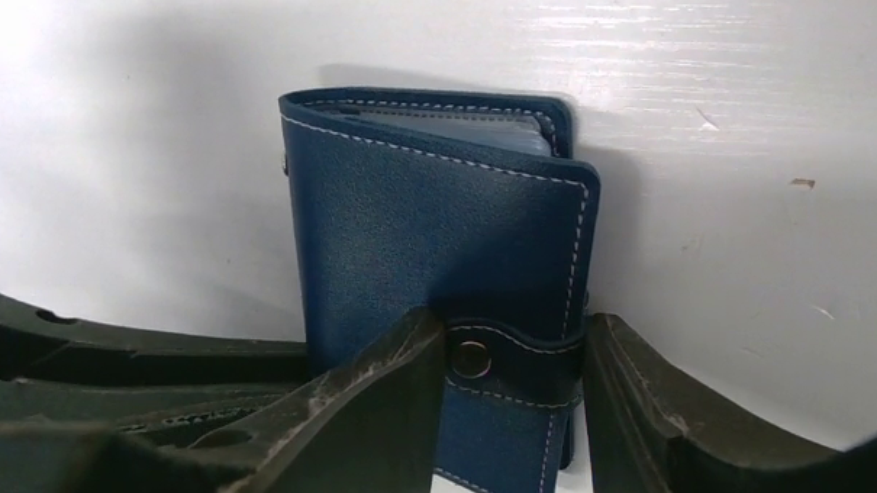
Estimate depth: the card holder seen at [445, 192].
a) 13 cm
b) 6 cm
c) 9 cm
a
Can you confirm the card holder lies to the right of the end effector?
a) No
b) Yes
a
